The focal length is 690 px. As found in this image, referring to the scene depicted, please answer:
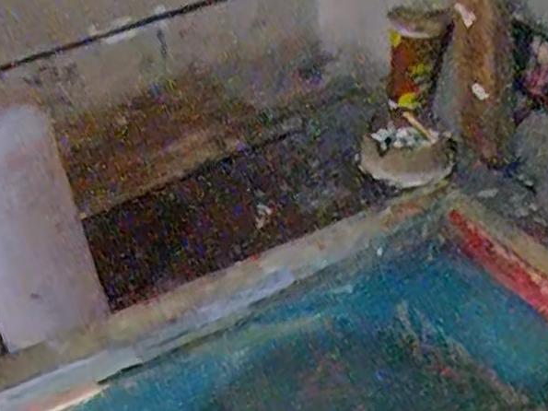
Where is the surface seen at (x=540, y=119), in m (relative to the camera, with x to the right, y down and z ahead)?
(0.254, -0.082, 0.667)

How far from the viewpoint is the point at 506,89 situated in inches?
26.26

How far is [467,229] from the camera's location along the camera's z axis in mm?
581

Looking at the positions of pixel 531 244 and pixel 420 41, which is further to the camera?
pixel 420 41

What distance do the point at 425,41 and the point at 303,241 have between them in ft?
1.004

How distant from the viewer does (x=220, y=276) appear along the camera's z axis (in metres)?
0.511

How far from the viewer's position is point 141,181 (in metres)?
0.692

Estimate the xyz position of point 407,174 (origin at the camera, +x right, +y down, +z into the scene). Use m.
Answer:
(0.131, -0.030, 0.680)

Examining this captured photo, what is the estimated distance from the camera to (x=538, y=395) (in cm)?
47.7

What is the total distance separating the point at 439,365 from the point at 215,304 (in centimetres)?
16.7

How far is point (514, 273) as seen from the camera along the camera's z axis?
548 millimetres

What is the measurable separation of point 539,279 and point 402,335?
118mm

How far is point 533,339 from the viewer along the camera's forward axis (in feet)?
1.659

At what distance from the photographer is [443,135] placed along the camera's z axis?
689 mm

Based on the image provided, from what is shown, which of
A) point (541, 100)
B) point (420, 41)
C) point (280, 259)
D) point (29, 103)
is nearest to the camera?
point (29, 103)

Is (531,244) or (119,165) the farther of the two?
(119,165)

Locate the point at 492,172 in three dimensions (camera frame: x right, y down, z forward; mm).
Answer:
(215, -32, 687)

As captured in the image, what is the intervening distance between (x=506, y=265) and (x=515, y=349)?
76mm

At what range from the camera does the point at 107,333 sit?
0.465 m

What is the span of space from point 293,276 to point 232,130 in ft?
1.082

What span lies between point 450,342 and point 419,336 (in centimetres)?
2.3

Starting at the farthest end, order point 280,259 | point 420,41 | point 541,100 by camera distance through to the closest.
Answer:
point 420,41
point 541,100
point 280,259

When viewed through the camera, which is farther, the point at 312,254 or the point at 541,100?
the point at 541,100
